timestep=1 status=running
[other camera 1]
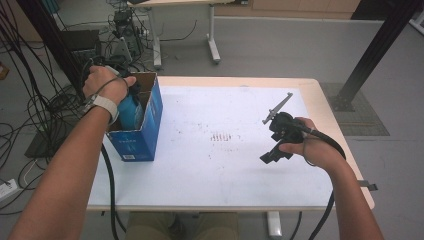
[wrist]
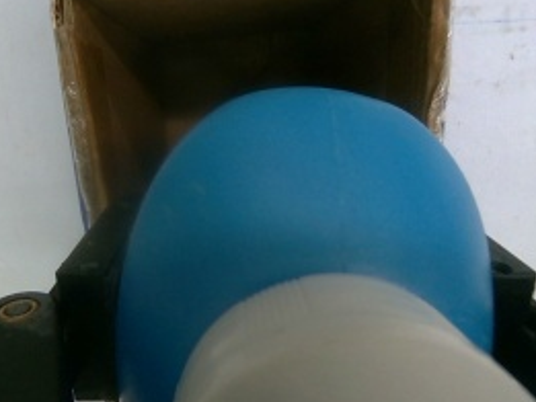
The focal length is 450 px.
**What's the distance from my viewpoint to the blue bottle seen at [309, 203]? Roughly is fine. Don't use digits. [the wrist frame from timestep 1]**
seven centimetres

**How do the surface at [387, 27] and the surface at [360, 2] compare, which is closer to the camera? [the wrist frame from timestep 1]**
the surface at [387, 27]

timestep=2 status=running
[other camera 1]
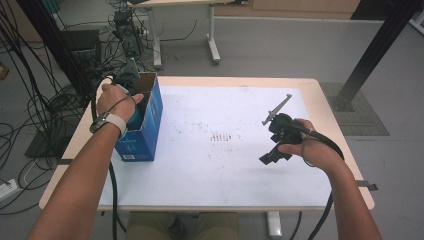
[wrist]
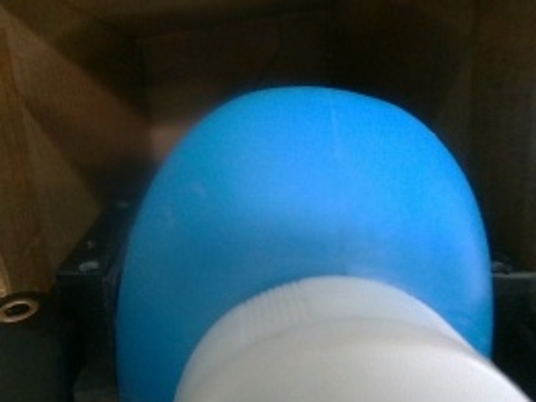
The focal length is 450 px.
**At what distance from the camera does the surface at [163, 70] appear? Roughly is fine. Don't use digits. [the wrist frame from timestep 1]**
twenty-seven centimetres

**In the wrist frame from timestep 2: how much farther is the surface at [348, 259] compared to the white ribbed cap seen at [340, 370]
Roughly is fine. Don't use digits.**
two centimetres

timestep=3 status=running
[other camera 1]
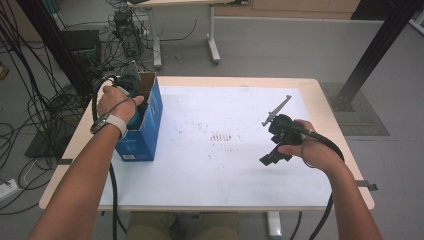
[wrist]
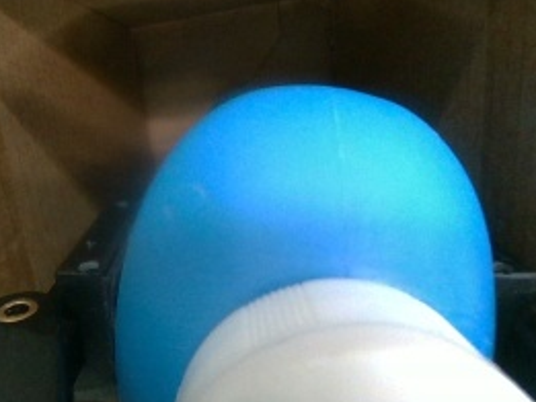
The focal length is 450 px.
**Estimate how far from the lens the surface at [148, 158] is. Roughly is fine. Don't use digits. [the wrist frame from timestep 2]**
twenty-one centimetres

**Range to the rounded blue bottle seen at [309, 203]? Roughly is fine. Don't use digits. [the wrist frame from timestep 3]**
seven centimetres

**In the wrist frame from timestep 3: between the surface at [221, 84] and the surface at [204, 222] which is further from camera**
the surface at [221, 84]

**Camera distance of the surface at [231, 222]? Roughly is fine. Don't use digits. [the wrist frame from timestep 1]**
seven centimetres

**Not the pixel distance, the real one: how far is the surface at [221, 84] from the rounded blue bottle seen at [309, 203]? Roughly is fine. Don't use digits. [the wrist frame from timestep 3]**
fifteen centimetres

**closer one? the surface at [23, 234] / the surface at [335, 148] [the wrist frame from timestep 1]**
the surface at [335, 148]

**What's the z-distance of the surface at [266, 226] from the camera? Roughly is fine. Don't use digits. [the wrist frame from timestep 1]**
seven centimetres

